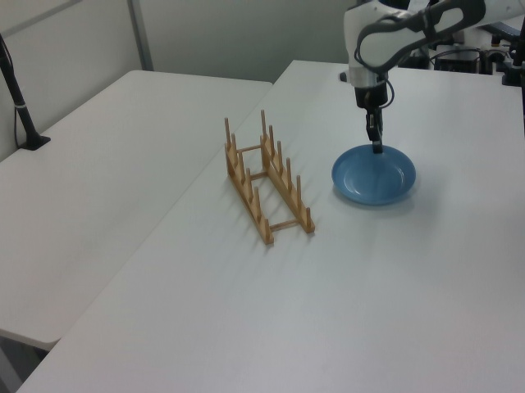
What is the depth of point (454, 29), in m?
0.94
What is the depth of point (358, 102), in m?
1.22
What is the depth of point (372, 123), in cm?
120.0
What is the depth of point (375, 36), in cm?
101.2
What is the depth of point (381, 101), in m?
1.19
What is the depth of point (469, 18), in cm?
91.7
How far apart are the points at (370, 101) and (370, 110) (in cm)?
2.0
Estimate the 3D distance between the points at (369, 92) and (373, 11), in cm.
18.9
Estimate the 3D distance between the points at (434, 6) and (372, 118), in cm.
31.6
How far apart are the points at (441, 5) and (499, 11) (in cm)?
10.1
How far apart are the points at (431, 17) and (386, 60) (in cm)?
11.7
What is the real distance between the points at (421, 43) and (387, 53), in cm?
6.7
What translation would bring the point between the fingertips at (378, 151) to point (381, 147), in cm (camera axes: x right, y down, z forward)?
0.3, -0.9, -1.6
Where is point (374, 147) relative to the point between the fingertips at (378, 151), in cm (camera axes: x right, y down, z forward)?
-1.3, -0.9, -1.1
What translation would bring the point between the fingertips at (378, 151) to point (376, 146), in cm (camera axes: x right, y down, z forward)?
-0.9, -1.2, -2.2
